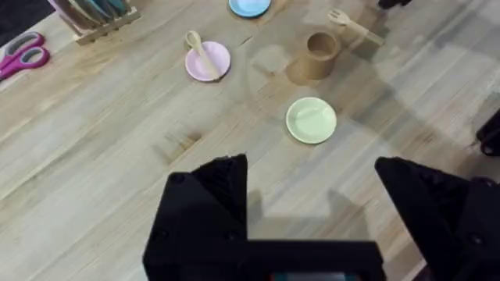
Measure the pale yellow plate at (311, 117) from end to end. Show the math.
Real size ≈ 7.9 cm
Edges: (293, 103), (328, 138)
Apparent size = √((328 − 293)² + (138 − 103)²) = 49 px
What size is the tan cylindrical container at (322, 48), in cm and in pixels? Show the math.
Real size ≈ 7.5 cm
Edges: (309, 78), (328, 33)
Apparent size = √((328 − 309)² + (78 − 33)²) = 49 px
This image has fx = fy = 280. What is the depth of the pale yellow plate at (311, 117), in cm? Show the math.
Depth = focal length × real size ÷ apparent size = 280 × 7.9 ÷ 49 = 45.1 cm
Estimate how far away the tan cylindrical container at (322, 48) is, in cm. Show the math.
Depth = focal length × real size ÷ apparent size = 280 × 7.5 ÷ 49 = 42.9 cm
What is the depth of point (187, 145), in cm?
46.3
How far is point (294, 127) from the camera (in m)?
0.456
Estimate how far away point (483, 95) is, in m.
0.462
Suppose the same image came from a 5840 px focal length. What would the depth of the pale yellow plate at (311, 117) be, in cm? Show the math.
Depth = focal length × real size ÷ apparent size = 5840 × 7.9 ÷ 49 = 941.6 cm
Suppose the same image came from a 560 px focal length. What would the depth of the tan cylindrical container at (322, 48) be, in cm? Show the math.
Depth = focal length × real size ÷ apparent size = 560 × 7.5 ÷ 49 = 85.7 cm
